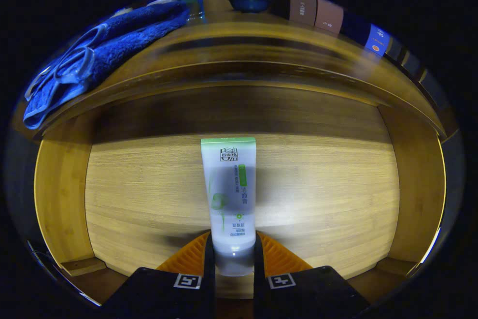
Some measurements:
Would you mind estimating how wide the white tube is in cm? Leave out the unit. 3.3
